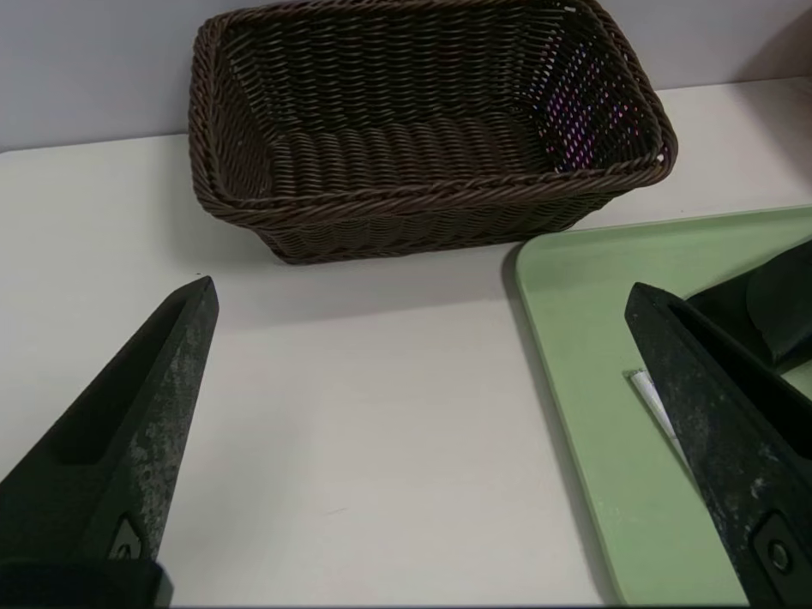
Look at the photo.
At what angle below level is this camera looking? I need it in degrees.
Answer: ~57°.
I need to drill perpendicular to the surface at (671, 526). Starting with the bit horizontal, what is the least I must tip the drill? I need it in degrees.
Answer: ~89°.
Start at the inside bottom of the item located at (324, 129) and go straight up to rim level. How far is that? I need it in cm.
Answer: ~9.2 centimetres.
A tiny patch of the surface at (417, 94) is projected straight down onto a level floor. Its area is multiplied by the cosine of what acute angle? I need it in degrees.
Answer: ~79°.
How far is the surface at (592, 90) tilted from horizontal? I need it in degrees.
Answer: ~76°.
